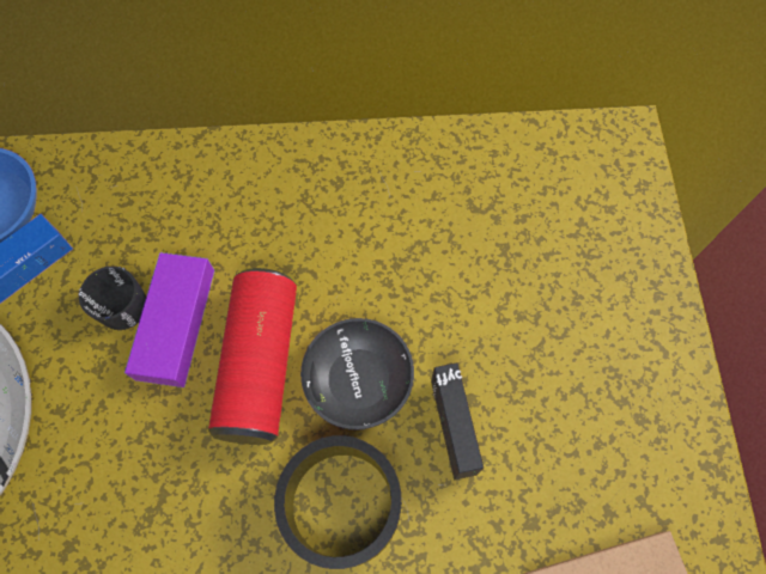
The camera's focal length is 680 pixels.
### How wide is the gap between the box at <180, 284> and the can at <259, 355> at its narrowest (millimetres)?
27 millimeters.

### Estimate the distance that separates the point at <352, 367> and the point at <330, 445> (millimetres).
85 millimeters.

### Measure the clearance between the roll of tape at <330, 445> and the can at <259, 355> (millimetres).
23 millimeters.

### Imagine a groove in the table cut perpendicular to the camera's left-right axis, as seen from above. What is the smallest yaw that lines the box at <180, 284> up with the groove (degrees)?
10°.

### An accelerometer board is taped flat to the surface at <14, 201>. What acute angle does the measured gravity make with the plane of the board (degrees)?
90°.

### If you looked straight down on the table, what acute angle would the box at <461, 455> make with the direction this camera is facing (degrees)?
10°.

